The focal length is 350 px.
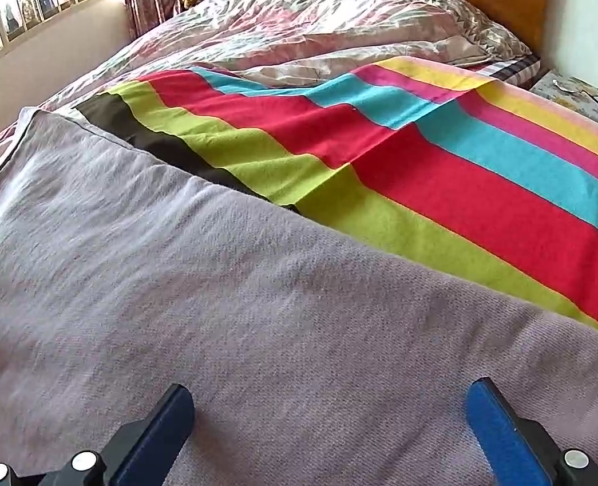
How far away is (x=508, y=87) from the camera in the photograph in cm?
28.1

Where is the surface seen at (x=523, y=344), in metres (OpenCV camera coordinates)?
(0.077, 0.033, 0.099)

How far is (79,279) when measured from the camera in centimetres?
15.7

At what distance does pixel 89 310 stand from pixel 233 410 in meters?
0.088

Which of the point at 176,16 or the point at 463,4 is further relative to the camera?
the point at 176,16

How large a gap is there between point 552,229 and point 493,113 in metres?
0.134

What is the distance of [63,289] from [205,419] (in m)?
0.112

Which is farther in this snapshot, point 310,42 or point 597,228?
point 310,42

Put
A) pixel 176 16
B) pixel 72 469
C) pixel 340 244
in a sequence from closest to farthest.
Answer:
pixel 72 469 → pixel 340 244 → pixel 176 16

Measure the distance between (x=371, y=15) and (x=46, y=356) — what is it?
1.217 metres

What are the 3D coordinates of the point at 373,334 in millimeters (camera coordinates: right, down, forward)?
(25, 30, 113)

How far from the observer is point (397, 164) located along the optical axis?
0.201m

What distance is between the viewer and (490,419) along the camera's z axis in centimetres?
7.8

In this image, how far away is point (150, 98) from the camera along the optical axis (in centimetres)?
33.7

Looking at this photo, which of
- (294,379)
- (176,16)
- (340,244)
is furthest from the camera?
(176,16)

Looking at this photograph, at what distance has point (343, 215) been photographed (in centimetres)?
17.9

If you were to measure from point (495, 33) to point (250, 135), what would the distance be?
117.3 cm

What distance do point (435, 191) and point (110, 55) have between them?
2192mm

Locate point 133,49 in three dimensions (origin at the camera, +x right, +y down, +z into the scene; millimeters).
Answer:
(-678, -801, 1165)

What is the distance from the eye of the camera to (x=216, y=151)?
23.3 centimetres

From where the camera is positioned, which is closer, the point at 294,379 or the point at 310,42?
the point at 294,379

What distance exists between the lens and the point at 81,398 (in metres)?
0.111

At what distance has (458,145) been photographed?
21.3 cm
